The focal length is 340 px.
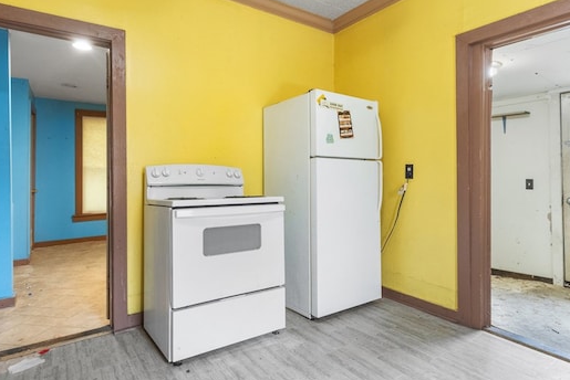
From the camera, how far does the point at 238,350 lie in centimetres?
203

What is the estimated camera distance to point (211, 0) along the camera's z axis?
2.69 meters

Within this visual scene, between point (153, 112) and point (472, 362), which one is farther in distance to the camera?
point (153, 112)

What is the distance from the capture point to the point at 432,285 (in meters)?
2.51

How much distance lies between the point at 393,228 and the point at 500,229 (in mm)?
2210

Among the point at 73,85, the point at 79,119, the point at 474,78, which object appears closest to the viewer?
the point at 474,78

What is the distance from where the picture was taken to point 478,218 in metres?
2.25

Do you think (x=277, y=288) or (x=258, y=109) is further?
(x=258, y=109)

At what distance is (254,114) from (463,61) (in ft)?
5.31

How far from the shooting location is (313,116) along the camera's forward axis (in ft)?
7.85

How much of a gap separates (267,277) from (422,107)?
1723mm

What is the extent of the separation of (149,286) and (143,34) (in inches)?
67.2

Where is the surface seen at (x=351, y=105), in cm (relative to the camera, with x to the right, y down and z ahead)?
(50, -64, 258)

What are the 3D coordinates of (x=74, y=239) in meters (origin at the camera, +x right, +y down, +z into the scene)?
(-3.64, 0.86, 6.00)

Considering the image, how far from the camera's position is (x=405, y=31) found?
8.89ft

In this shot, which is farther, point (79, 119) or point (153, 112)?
point (79, 119)

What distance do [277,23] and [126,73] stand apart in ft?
4.61

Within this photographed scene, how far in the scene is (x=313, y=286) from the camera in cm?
242

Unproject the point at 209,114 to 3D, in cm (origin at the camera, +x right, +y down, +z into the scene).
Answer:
(-59, -59, 269)

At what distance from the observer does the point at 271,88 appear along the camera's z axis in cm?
303

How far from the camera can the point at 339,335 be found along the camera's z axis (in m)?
2.19

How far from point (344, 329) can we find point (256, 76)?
213 centimetres

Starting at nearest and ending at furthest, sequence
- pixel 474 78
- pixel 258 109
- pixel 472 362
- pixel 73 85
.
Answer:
pixel 472 362 → pixel 474 78 → pixel 258 109 → pixel 73 85
